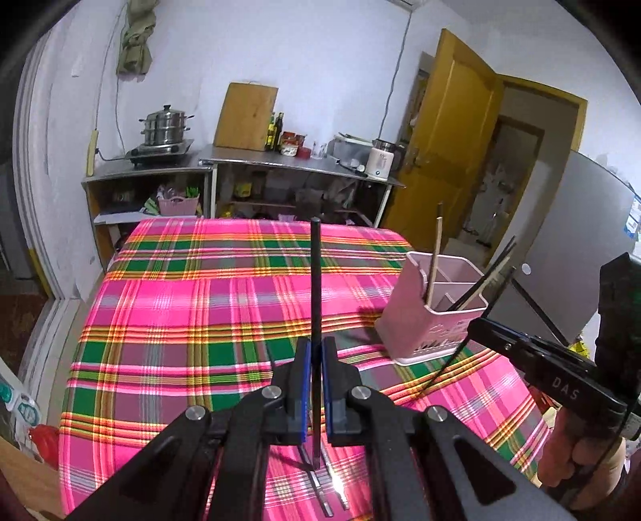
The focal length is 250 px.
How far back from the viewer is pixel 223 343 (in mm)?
309

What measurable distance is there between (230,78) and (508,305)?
2.060 meters

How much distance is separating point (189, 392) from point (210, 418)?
0.225m

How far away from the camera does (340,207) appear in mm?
1711

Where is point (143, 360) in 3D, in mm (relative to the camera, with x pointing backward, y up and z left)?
(-246, -104, 224)

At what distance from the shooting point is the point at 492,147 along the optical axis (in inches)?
96.30

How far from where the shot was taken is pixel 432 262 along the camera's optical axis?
0.263m

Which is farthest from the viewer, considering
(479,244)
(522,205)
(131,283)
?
(479,244)

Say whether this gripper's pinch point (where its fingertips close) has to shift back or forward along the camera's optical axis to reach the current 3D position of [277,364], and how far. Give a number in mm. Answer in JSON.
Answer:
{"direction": "forward", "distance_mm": 175}

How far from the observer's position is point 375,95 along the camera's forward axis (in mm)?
1374

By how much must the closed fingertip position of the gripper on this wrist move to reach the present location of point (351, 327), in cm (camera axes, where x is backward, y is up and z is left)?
(-25.5, -4.1, -5.5)

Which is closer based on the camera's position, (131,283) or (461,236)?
(131,283)

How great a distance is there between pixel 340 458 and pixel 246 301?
0.269m

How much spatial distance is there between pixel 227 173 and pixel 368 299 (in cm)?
128.5

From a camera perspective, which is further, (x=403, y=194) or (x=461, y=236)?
(x=461, y=236)

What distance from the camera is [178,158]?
37.97 inches

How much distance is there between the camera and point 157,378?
9.31 inches

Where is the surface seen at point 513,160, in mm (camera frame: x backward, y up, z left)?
(-2424, 1768, -2884)

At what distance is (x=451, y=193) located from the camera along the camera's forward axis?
1.703 meters

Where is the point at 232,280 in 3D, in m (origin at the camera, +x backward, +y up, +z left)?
(-0.410, 0.000, 0.148)

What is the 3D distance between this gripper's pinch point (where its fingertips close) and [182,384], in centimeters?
21.7

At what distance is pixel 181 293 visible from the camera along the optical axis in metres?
0.355

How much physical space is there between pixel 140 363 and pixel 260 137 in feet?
4.822

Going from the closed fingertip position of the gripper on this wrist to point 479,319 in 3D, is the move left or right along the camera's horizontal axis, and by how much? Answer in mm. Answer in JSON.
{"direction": "right", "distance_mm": 127}

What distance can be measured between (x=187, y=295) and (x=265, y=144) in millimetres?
1343

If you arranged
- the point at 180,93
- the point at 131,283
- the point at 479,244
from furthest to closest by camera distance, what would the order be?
the point at 479,244
the point at 180,93
the point at 131,283

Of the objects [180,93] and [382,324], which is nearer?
[382,324]
